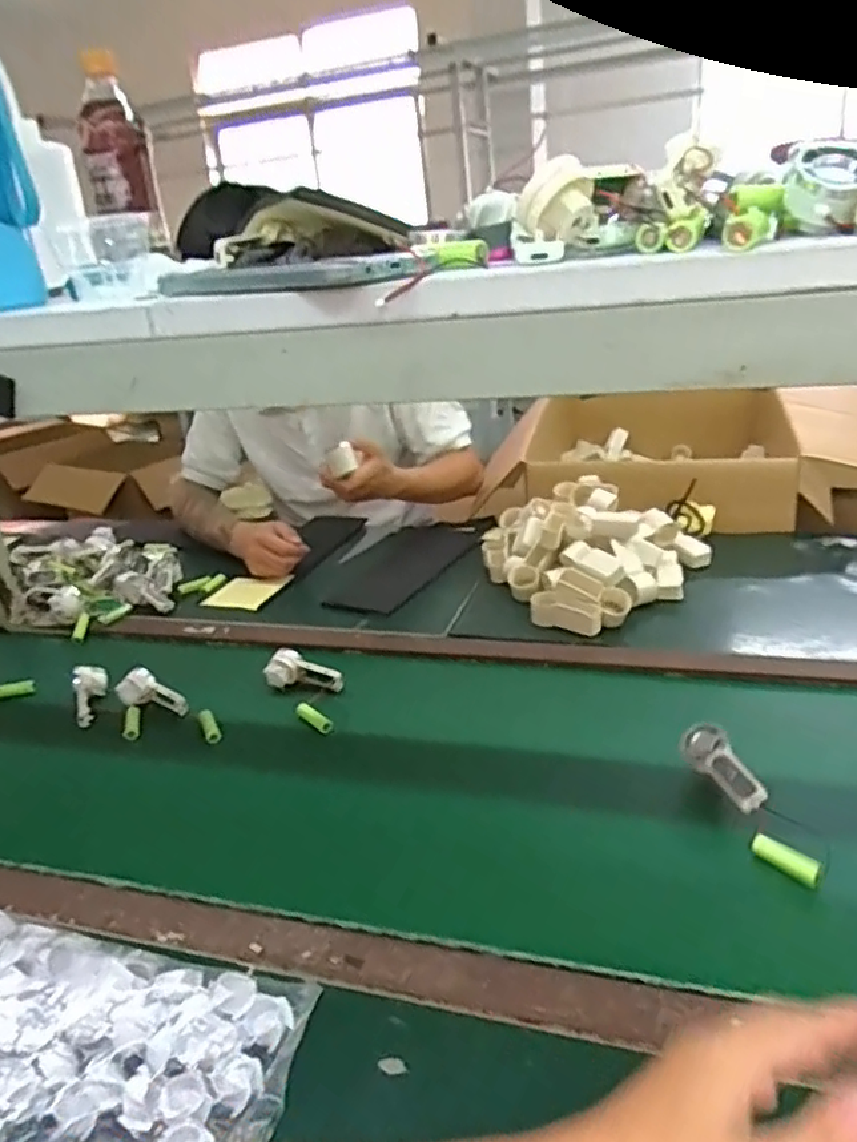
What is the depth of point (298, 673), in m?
0.910
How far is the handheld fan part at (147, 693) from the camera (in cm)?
91.0
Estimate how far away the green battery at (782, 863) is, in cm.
60.7
